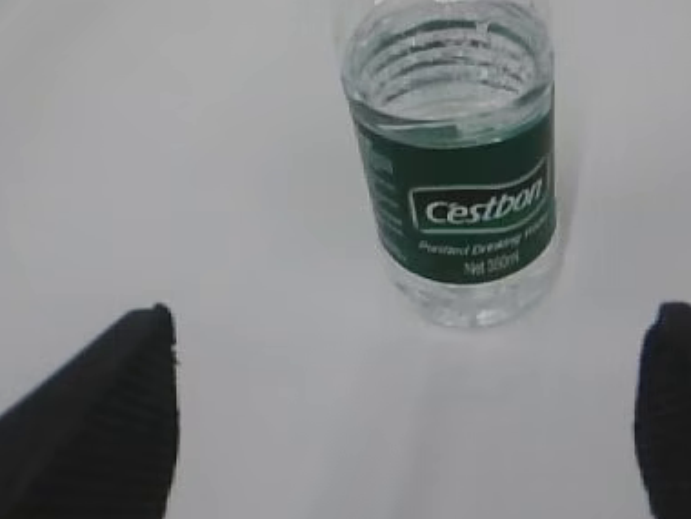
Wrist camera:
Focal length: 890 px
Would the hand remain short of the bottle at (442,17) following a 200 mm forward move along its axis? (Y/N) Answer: N
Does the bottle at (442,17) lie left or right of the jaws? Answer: Right
